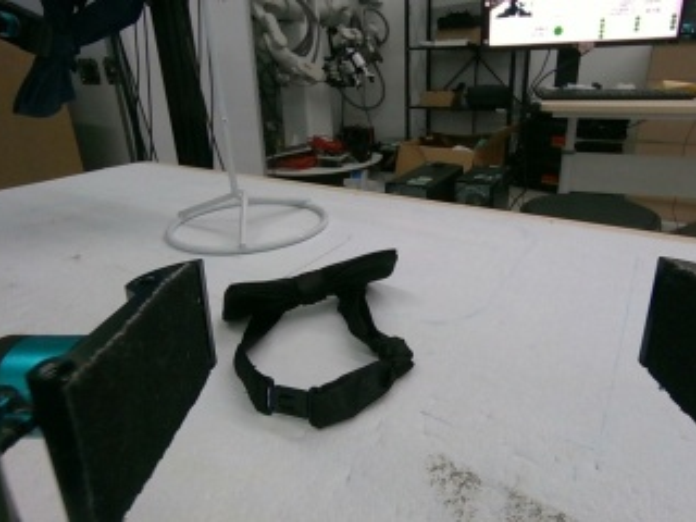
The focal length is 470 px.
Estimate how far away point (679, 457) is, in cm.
16.8
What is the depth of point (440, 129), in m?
3.277
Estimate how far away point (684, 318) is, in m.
0.072
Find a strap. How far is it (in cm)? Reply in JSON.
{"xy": [329, 403], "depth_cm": 18.4}
